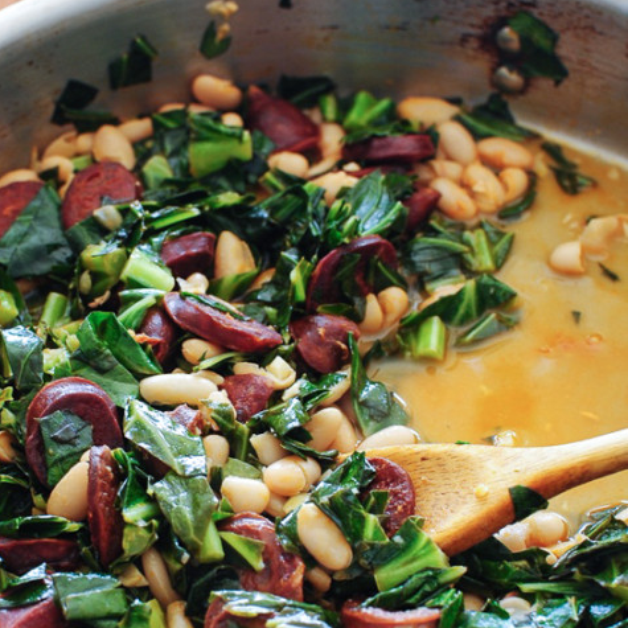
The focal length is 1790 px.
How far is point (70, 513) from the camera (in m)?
0.488
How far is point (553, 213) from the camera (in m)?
0.605
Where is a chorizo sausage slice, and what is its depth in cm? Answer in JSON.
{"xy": [221, 325], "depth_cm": 53.0}
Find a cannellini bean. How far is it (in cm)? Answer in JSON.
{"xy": [176, 389], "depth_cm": 51.3}
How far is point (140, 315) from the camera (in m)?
0.536
